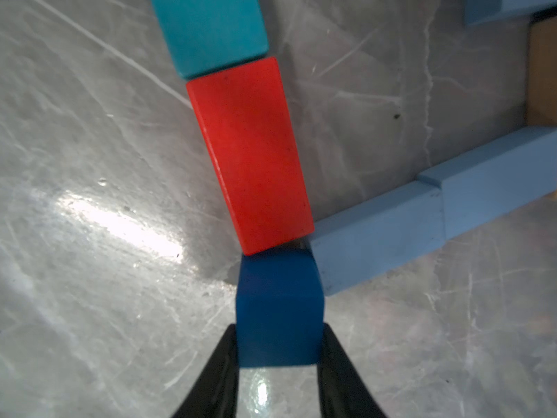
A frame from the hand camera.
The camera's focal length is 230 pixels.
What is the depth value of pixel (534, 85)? 11.2 centimetres.
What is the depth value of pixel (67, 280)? 9.3 centimetres.
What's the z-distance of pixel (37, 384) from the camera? 10.3 centimetres.
